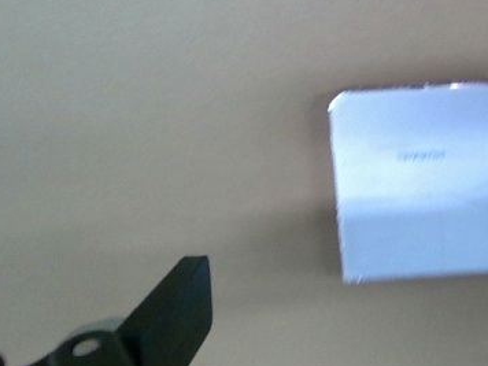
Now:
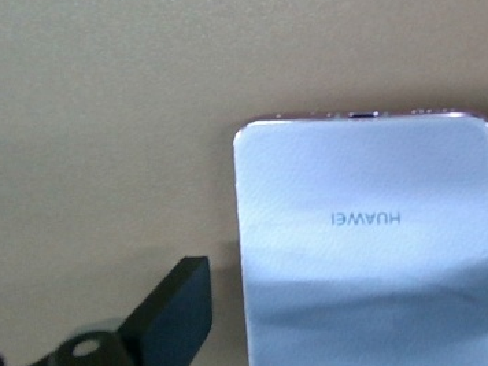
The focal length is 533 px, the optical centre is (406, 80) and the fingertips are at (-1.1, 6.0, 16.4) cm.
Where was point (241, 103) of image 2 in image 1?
[327, 79]
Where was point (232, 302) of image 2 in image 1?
[325, 222]
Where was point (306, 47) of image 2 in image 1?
[373, 36]
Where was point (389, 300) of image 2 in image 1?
[437, 210]
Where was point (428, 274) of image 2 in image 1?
[463, 191]
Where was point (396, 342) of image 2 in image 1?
[441, 238]
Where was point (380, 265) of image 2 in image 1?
[430, 186]
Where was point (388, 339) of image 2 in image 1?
[436, 236]
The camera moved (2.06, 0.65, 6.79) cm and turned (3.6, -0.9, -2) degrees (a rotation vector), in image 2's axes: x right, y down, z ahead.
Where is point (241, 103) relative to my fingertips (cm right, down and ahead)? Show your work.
In image 1: (327, 79)
Lens distortion: small
Without the rotation = (327, 79) rotated by (-3.6, 0.9, 2) degrees = (335, 110)
Parallax in x = 335 - 241 = 94 px
Pixels from centre = 335 - 406 = -71 px
Depth = (focal length * move right - pixels from centre * move ahead) / parallax = (533 * 2.06 - (-71) * 6.79) / 94 = (1097.98 - (-482.09)) / 94 = 1580.07 / 94 = 16.8 cm
Right of the camera = (x - centre x) * depth / focal length = (241 - 406) * 16.8 / 533 = -5.2 cm
Down from the camera = (y - centre y) * depth / focal length = (103 - 80) * 16.8 / 533 = 0.7 cm
From the fingertips = (right, down, depth) - fingertips = (-5.2, 0.7, 16.8) - (-1.1, 6.0, 16.4) = (-4.1, -5.3, 0.4) cm
Is that point where the fingertips would close? no
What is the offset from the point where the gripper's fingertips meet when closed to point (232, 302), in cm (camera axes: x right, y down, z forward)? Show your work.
In image 1: (325, 222)
Lens distortion: small
Without the rotation = (325, 222) rotated by (-3.6, 0.9, 2) degrees = (327, 255)
Parallax in x = 327 - 232 = 95 px
Pixels from centre = 327 - 406 = -79 px
Depth = (focal length * move right - pixels from centre * move ahead) / parallax = (533 * 2.06 - (-79) * 6.79) / 95 = (1097.98 - (-536.41)) / 95 = 1634.39 / 95 = 17.2 cm
Right of the camera = (x - centre x) * depth / focal length = (232 - 406) * 17.2 / 533 = -5.6 cm
Down from the camera = (y - centre y) * depth / focal length = (302 - 80) * 17.2 / 533 = 7.2 cm
From the fingertips = (right, down, depth) - fingertips = (-5.6, 7.2, 17.2) - (-1.1, 6.0, 16.4) = (-4.5, 1.2, 0.8) cm
Is that point where the fingertips would close? maybe
